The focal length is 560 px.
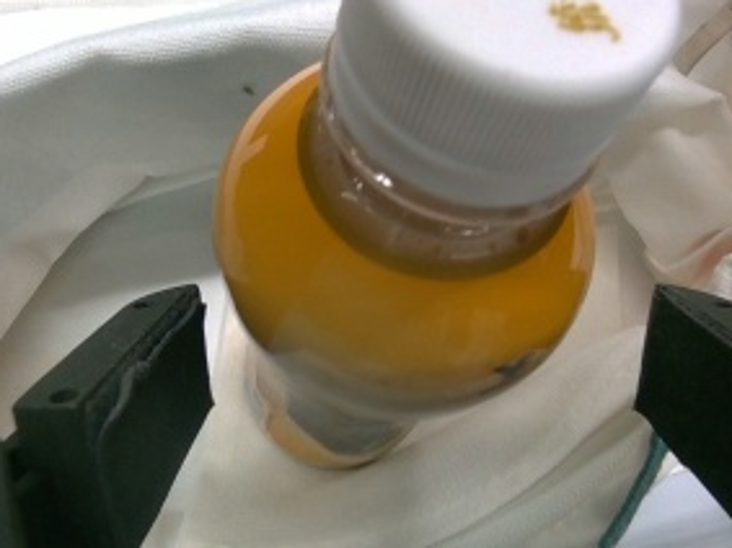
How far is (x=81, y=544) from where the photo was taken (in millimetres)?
66

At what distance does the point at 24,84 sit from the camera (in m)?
0.120

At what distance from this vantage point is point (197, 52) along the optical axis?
131 mm

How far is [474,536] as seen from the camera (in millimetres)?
138

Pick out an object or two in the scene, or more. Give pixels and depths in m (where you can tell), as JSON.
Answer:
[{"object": "white cloth bag", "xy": [14, 228], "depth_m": 0.155}, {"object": "orange bottle", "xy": [402, 290]}, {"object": "white ribbed cap", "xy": [500, 58]}]

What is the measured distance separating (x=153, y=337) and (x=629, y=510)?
8.6 centimetres

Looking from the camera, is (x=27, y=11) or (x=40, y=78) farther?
(x=27, y=11)

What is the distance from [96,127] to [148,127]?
0.013 m

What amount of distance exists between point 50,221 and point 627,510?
0.165m

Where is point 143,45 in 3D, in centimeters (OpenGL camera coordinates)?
(-5.0, 5.2, -12.7)

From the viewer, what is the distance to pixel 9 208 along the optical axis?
0.149 m

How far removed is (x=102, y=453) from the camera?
6.5cm

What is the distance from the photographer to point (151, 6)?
0.193 m

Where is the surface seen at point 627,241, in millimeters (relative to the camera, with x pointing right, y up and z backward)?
(107, 13, -227)

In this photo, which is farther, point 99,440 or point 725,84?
point 725,84

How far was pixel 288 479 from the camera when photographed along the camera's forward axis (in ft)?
0.581

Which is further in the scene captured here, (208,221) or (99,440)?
(208,221)

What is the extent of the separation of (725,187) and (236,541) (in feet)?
0.590
